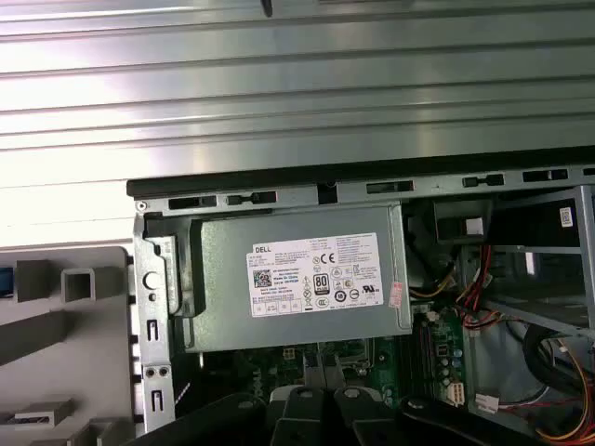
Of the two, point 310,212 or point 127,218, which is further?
point 127,218

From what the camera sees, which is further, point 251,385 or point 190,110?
point 190,110

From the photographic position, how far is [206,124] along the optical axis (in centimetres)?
37.9

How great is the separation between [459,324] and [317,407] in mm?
301

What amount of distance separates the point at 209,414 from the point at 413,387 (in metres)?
0.300

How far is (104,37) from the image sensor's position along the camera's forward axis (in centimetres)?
38.1

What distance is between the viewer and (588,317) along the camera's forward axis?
0.709ft

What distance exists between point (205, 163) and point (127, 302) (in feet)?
0.530

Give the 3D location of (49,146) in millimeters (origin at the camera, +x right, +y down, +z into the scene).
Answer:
(-256, -84, 376)

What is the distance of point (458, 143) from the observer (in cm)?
38.4

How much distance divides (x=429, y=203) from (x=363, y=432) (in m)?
0.162

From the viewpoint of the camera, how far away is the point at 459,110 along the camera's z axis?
385mm

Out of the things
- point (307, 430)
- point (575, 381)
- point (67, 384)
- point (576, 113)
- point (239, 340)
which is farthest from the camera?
point (576, 113)

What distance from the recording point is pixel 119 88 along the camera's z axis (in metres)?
0.379

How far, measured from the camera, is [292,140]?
0.380 m

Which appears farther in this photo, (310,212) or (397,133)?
(397,133)

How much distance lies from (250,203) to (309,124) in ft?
0.660

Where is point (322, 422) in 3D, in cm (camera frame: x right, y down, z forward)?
(0.6, 5.1, 9.6)

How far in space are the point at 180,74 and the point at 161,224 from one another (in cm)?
24.1

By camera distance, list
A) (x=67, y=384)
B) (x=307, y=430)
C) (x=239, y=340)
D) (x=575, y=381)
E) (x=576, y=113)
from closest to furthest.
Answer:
(x=307, y=430) < (x=239, y=340) < (x=575, y=381) < (x=67, y=384) < (x=576, y=113)

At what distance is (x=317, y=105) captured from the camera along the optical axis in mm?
382

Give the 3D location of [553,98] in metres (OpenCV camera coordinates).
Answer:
(0.274, -0.139, 0.389)

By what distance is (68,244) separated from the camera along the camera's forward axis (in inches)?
14.63
